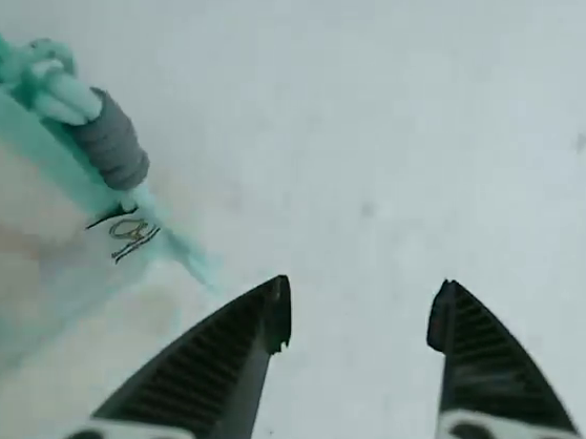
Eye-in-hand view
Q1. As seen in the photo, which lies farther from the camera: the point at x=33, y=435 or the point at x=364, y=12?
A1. the point at x=364, y=12

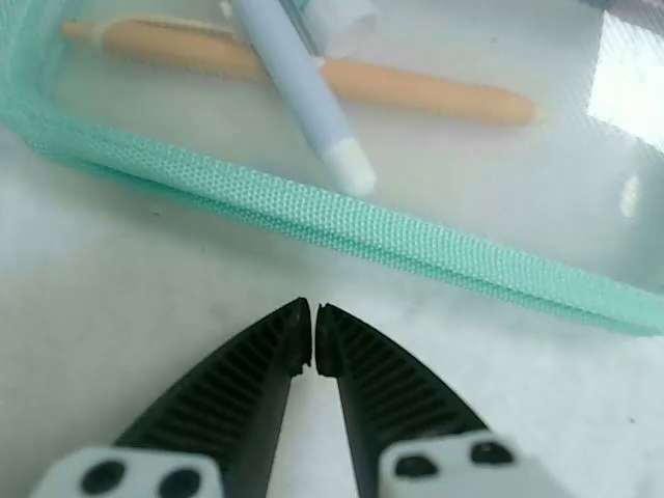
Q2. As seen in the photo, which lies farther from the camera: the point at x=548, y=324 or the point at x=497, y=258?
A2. the point at x=548, y=324

